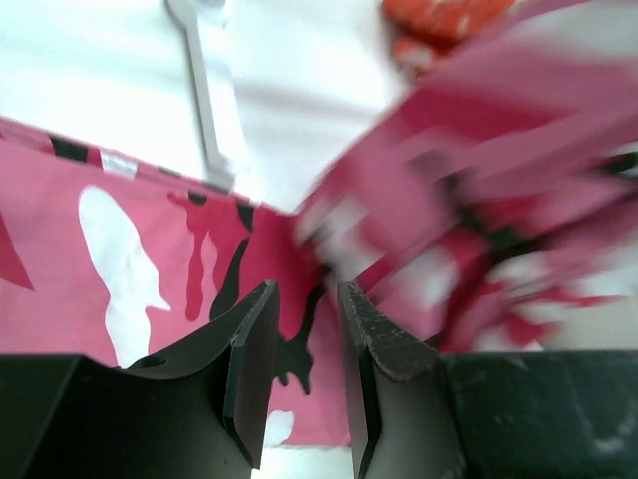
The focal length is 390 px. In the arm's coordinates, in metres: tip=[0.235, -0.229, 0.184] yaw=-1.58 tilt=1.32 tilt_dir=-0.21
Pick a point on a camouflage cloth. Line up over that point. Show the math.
Camouflage cloth: at (151, 259)
Going straight down, the gripper lands at: (165, 339)
Gap right in the image ≈ -0.020 m
Gap up in the image ≈ 0.056 m
Image right, in the arm's axes = (cos(yaw), sin(yaw)) = (cos(-1.58), sin(-1.58)) = (-0.009, -1.000)
Image up, in the arm's axes = (-sin(yaw), cos(yaw)) = (1.000, -0.009)
Move = gap right × image right + gap up × image up = -0.020 × (-0.009, -1.000) + 0.056 × (1.000, -0.009) = (0.056, 0.019) m
Target = tip + move = (0.235, -0.229) + (0.056, 0.019) = (0.291, -0.210) m
Length of the move = √(0.056² + 0.019²) = 0.059 m
Lined up already (within 0.02 m)? 0.059 ≥ 0.02, so no
